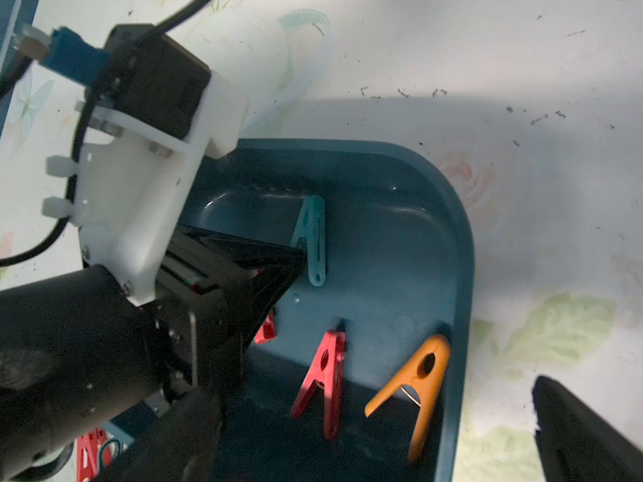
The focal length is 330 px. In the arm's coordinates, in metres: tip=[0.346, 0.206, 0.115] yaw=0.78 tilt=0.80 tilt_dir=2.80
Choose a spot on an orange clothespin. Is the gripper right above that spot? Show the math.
Orange clothespin: at (419, 371)
Where the gripper would land: (437, 351)
Offset right in the picture ≈ -0.011 m
Offset up in the picture ≈ -0.011 m
Picture right, in the arm's axes = (cos(yaw), sin(yaw)) = (cos(0.78), sin(0.78)) = (0.711, 0.703)
Picture up, in the arm's axes = (-sin(yaw), cos(yaw)) = (-0.703, 0.711)
Move = offset right * picture right + offset up * picture up = -0.011 * (0.711, 0.703) + (-0.011) * (-0.703, 0.711) = (0.000, -0.016) m
New position = tip + move = (0.346, 0.206) + (0.000, -0.016) = (0.346, 0.190) m
Distance to move = sqrt(0.000^2 + (-0.016)^2) = 0.016 m
Lined up (within 0.02 m)? 0.016 < 0.02, so yes
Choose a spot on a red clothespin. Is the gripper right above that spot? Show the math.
Red clothespin: at (325, 377)
Where the gripper would land: (437, 351)
Offset right in the picture ≈ -0.068 m
Offset up in the picture ≈ -0.018 m
Picture right, in the arm's axes = (cos(yaw), sin(yaw)) = (cos(0.78), sin(0.78)) = (0.711, 0.703)
Picture up, in the arm's axes = (-sin(yaw), cos(yaw)) = (-0.703, 0.711)
Move = offset right * picture right + offset up * picture up = -0.068 * (0.711, 0.703) + (-0.018) * (-0.703, 0.711) = (-0.036, -0.061) m
New position = tip + move = (0.346, 0.206) + (-0.036, -0.061) = (0.310, 0.145) m
Distance to move = sqrt((-0.036)^2 + (-0.061)^2) = 0.071 m
Lined up (within 0.02 m)? 0.071 >= 0.02, so no
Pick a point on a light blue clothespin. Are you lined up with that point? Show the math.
Light blue clothespin: at (312, 241)
Where the gripper would land: (437, 351)
Offset right in the picture ≈ -0.081 m
Offset up in the picture ≈ 0.059 m
Picture right, in the arm's axes = (cos(yaw), sin(yaw)) = (cos(0.78), sin(0.78)) = (0.711, 0.703)
Picture up, in the arm's axes = (-sin(yaw), cos(yaw)) = (-0.703, 0.711)
Move = offset right * picture right + offset up * picture up = -0.081 * (0.711, 0.703) + 0.059 * (-0.703, 0.711) = (-0.099, -0.015) m
New position = tip + move = (0.346, 0.206) + (-0.099, -0.015) = (0.247, 0.191) m
Distance to move = sqrt((-0.099)^2 + (-0.015)^2) = 0.100 m
Lined up (within 0.02 m)? 0.100 >= 0.02, so no
